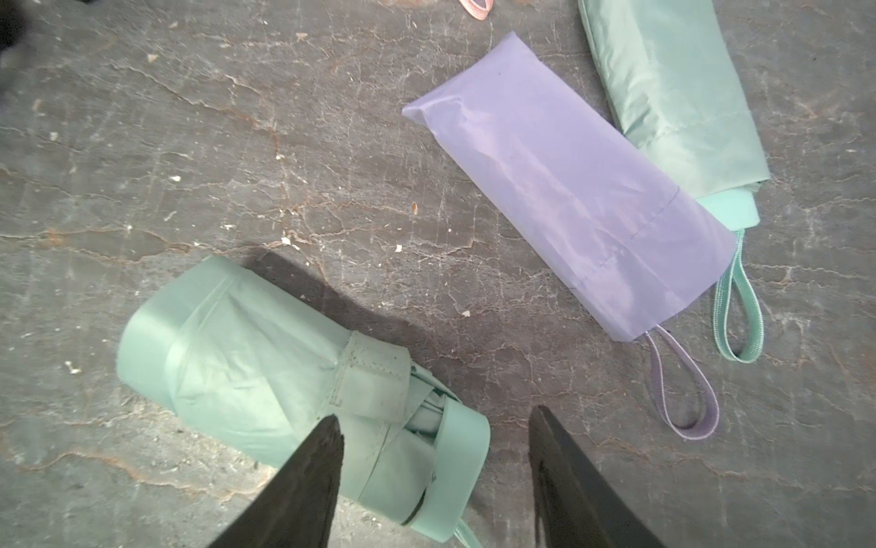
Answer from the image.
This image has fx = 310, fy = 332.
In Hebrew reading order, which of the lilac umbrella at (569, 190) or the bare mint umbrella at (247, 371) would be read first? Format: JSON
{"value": "the lilac umbrella"}
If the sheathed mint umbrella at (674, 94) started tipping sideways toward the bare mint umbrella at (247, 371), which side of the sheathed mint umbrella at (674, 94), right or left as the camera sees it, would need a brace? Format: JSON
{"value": "left"}
